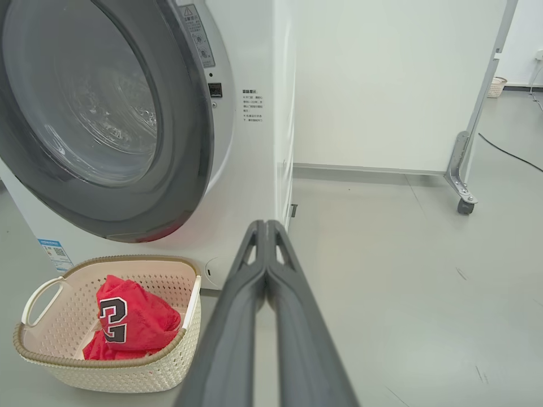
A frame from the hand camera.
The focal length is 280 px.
From the camera, pixel 5,301 is more distant than pixel 11,341 by 9.0 centimetres.
From the camera, pixel 52,239 is more distant than pixel 66,103 by 12.2 centimetres.
From the camera, pixel 347,182 is more distant than pixel 48,74 by 71.1 centimetres.
The distance from the camera to pixel 417,68 comes out to 87.8 centimetres.
Pixel 11,341 lies at a distance from pixel 417,68 of about 126.6 centimetres.
The distance from pixel 48,74 to pixel 5,301 is 56.4 centimetres.
From pixel 66,103 to pixel 347,182 it is 95.8 centimetres.
